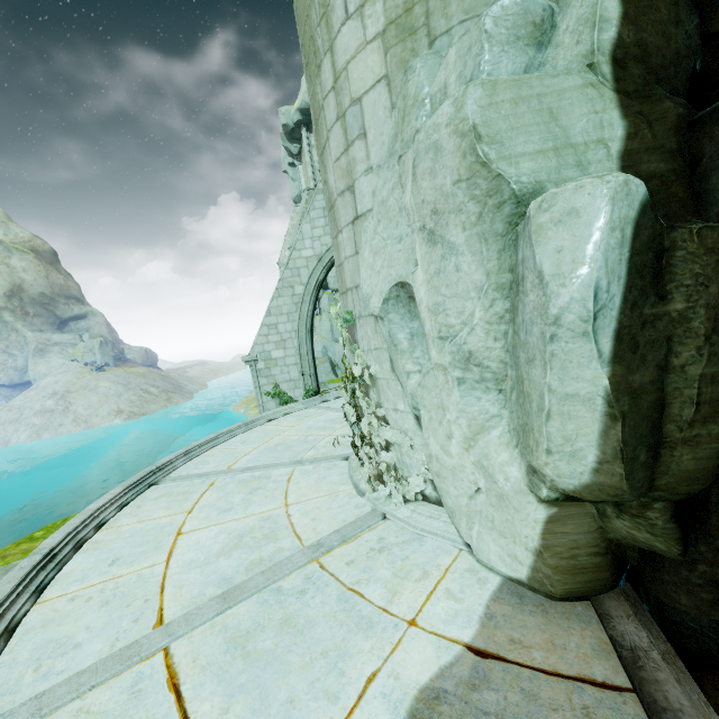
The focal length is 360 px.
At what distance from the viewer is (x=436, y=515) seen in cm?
397

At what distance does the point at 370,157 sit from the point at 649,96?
2.45 m

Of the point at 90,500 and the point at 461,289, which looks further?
the point at 90,500

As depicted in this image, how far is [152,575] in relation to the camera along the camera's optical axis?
3.95m

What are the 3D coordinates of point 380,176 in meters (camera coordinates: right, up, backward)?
(0.22, 1.94, -3.81)

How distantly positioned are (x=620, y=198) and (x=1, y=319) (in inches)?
2808

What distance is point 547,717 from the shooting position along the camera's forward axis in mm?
2057

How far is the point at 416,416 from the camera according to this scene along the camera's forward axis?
408 centimetres

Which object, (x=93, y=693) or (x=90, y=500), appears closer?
(x=93, y=693)

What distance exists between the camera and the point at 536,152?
7.16 ft

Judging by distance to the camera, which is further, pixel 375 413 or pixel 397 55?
pixel 375 413

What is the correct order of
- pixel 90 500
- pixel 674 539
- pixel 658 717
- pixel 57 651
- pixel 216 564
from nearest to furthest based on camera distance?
pixel 658 717 → pixel 674 539 → pixel 57 651 → pixel 216 564 → pixel 90 500

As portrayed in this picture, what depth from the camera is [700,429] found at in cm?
201

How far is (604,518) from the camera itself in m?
2.61

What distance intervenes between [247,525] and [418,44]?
561 centimetres

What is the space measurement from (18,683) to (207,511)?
249 cm

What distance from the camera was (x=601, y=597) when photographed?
275 centimetres

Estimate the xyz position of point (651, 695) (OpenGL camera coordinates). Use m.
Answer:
(1.66, -1.92, -2.05)

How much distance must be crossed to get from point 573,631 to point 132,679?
3.27 m

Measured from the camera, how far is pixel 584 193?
183cm

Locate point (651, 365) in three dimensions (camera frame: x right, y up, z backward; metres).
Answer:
(1.59, -0.03, -1.96)

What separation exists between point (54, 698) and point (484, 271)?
4349 millimetres

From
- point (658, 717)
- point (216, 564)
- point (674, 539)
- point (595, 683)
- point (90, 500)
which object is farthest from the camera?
point (90, 500)
